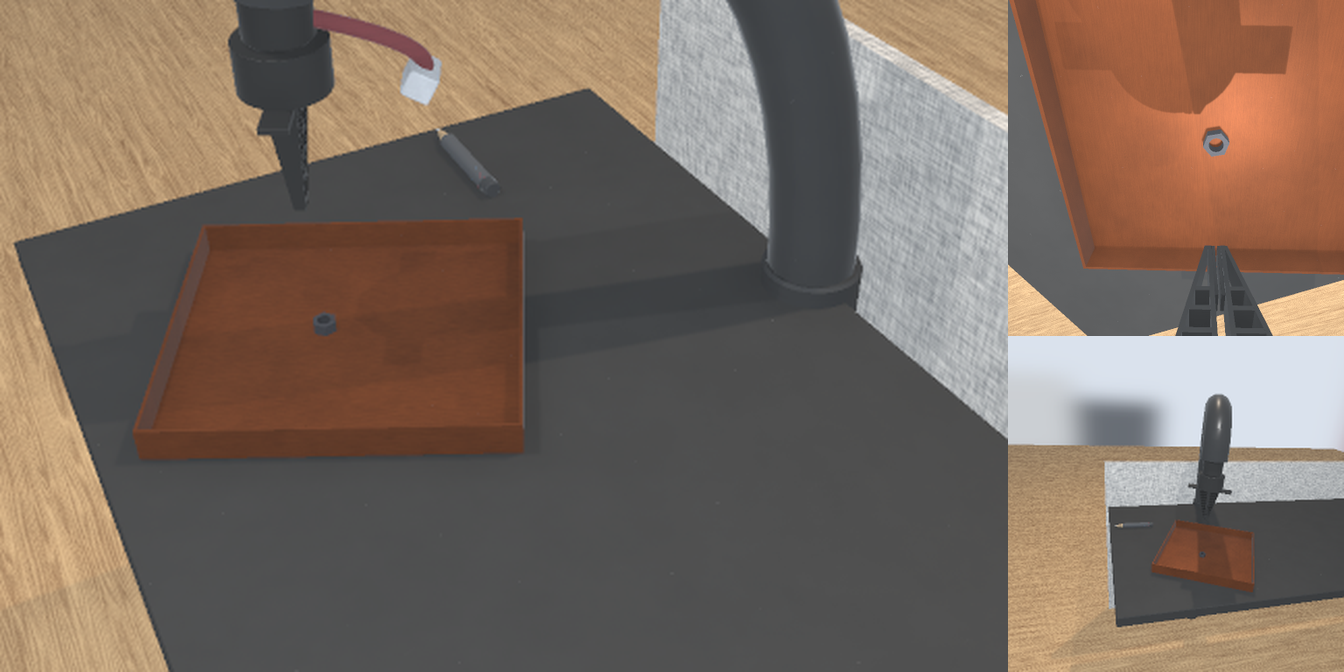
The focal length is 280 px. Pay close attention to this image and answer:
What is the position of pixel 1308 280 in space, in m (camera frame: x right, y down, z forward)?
(0.151, 0.128, 0.314)

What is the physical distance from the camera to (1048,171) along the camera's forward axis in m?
0.28

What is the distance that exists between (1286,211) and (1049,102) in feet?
0.75

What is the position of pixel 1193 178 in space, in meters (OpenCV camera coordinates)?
(0.017, 0.010, 0.261)

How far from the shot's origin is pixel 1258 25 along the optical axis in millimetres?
197

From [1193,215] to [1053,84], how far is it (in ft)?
0.56

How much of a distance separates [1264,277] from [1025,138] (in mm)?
287

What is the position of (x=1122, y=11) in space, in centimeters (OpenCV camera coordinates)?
(-3.8, -11.0, 20.2)

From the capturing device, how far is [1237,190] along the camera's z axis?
263 millimetres

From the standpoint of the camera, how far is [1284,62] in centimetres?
20.7

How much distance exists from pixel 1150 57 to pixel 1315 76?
0.13 meters

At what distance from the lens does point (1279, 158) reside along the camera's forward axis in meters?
0.24

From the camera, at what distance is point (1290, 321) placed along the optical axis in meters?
1.36

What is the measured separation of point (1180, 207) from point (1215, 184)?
0.04m

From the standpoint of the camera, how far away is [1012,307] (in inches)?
58.38

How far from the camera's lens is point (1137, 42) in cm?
21.1

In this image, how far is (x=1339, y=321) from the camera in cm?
133.1
